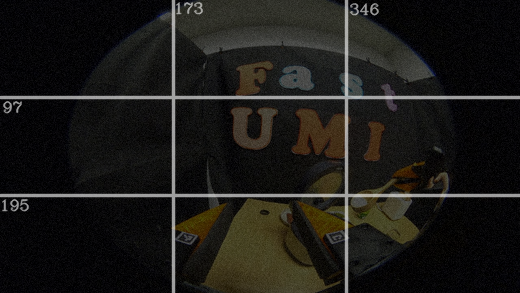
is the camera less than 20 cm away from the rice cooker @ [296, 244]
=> Nope.
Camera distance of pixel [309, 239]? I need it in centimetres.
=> 7.5 cm.
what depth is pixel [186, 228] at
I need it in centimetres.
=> 7.6 cm.
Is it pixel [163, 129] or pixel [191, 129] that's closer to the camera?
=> Pixel [163, 129].
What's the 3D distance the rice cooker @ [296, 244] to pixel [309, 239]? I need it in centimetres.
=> 37.5 cm.
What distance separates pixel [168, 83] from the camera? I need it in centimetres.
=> 52.2 cm.
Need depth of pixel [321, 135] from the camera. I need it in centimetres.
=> 74.3 cm.
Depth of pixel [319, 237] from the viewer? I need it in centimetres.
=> 6.7 cm.
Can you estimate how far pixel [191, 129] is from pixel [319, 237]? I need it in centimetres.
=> 92.9 cm.
